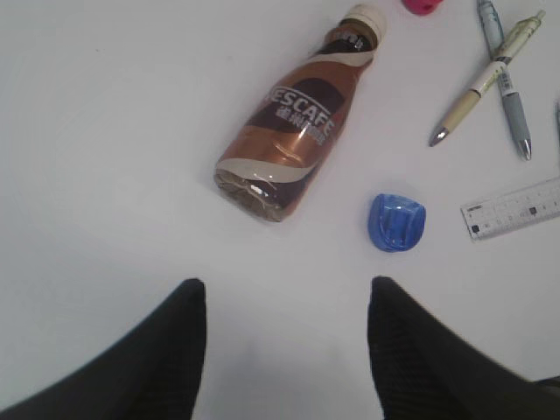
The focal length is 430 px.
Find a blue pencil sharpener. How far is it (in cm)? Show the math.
Position in the image: (397, 218)
Edge pixels: (369, 219), (424, 228)
Span in pixels = sqrt((424 - 369)**2 + (228 - 219)**2) = 56 px
Actual span ~ 3.8 cm
Depth = focal length * actual span / span in pixels = 430 * 3.8 / 56 = 29.2 cm
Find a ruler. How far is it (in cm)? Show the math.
Position in the image: (534, 205)
Edge pixels: (510, 193), (520, 228)
Span in pixels = sqrt((520 - 510)**2 + (228 - 193)**2) = 36 px
Actual span ~ 2.8 cm
Depth = focal length * actual span / span in pixels = 430 * 2.8 / 36 = 33.4 cm
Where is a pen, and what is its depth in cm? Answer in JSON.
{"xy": [526, 28], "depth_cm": 34.7}
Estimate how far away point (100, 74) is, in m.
0.299
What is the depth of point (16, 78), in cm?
28.8
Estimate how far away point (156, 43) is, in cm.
31.1
